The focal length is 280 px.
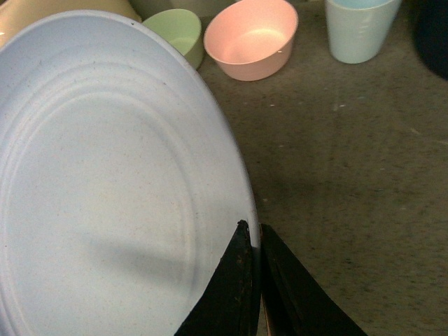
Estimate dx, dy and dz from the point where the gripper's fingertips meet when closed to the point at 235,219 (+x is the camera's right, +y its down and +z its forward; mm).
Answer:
(-4, -4, 6)

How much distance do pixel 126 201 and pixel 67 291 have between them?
6.8 centimetres

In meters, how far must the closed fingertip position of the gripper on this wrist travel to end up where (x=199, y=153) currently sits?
0.037

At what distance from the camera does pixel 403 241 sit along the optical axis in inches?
9.30

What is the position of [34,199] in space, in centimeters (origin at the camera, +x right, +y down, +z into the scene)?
(-11.0, 1.6, 16.0)

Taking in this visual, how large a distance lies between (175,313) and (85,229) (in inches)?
2.46

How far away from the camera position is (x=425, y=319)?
21.3 centimetres

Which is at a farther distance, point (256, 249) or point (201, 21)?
point (201, 21)

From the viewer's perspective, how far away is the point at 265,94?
35.2 centimetres

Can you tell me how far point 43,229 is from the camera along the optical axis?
0.512ft

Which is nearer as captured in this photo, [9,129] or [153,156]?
[153,156]

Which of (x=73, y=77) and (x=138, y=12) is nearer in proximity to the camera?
(x=73, y=77)

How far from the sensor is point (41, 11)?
0.999 ft

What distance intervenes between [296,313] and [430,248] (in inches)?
9.09

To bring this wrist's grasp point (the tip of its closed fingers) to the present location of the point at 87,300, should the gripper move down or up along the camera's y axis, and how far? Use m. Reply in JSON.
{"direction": "down", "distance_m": 0.045}

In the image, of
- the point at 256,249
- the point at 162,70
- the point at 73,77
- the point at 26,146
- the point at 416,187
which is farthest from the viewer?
the point at 416,187

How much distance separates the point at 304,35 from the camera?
0.374m

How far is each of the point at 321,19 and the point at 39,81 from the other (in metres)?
0.362

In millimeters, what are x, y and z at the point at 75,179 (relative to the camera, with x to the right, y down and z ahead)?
(-77, 4, 143)

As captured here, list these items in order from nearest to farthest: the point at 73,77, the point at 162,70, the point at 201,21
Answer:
the point at 162,70, the point at 73,77, the point at 201,21

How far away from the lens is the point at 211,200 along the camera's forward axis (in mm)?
112

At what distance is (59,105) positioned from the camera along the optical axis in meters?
0.154

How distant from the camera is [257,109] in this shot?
1.132 ft

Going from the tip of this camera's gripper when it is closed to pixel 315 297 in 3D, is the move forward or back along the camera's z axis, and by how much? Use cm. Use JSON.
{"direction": "back", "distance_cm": 3.4}

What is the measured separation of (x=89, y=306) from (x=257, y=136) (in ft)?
0.798

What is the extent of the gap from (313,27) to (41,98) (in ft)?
1.146

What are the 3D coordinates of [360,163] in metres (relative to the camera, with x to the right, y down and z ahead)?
(0.137, -0.007, 0.278)
